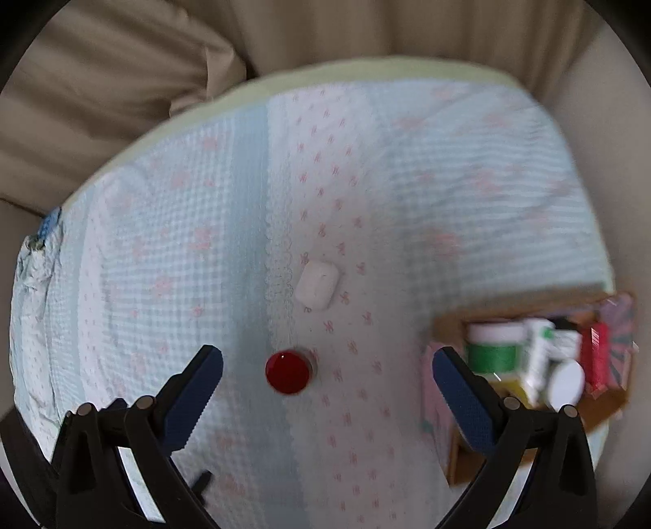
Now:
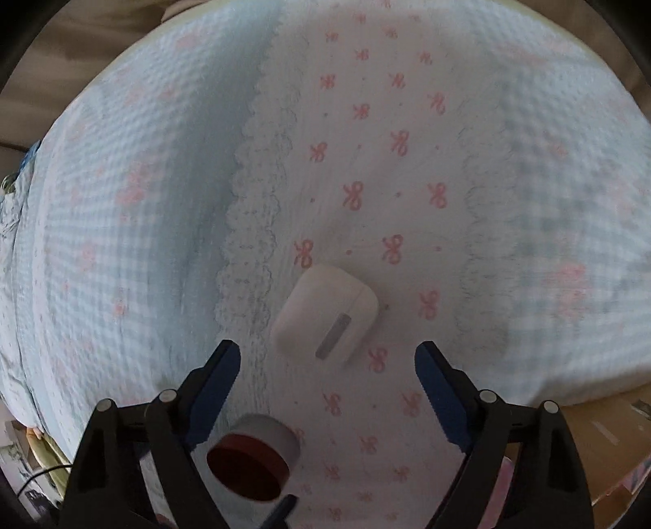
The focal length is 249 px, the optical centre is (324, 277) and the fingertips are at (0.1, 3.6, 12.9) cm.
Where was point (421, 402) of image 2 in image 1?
[371, 316]
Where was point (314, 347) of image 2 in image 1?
[315, 296]
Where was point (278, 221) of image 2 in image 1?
[291, 247]
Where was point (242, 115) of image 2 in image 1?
[263, 198]
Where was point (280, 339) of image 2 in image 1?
[299, 296]
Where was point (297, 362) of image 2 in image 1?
[308, 308]
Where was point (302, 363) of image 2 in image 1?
[310, 308]
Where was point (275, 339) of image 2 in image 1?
[297, 297]
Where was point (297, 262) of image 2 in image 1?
[302, 262]
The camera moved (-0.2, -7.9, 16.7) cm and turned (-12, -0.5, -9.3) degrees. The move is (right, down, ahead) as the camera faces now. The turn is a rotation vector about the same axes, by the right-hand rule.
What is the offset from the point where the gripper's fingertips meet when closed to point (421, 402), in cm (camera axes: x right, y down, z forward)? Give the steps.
Match in image 1: (371, 316)
Lens distortion: too large to triangulate
Depth ≈ 12.4 cm
Right of the camera ≈ 5.6 cm
Down from the camera ≈ 7.3 cm
Offset = (right, down, depth) − fingertips = (5.6, 7.3, 12.4) − (0.1, 3.6, 12.9) = (5.5, 3.7, -0.5) cm
Is that point where the fingertips would close? no
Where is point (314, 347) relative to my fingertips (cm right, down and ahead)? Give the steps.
Match in image 1: (315, 296)
Lens distortion: small
Corrected for the turn = (315, 296) rotated by (12, 0.5, 9.3) degrees = (318, 242)
Parallax in y = 242 − 347 = -105 px
Pixels from centre = 242 − 277 = -35 px
Depth = (focal length × move down − pixels from centre × move ahead) / parallax = (249 × (-7.9) − (-35) × 16.7) / (-105) = (-1967.1 − (-584.5)) / (-105) = -1382.6 / (-105) = 13.2 cm
Right of the camera = (x − centre x) × depth / focal length = (314 − 324) × 13.2 / 249 = -0.5 cm
Down from the camera = (y − centre y) × depth / focal length = (347 − 277) × 13.2 / 249 = 3.7 cm
Offset = (right, down, depth) − fingertips = (-0.5, 3.7, 13.2) − (0.1, 3.6, 12.9) = (-0.6, 0.1, 0.3) cm
Is that point where the fingertips would close? yes
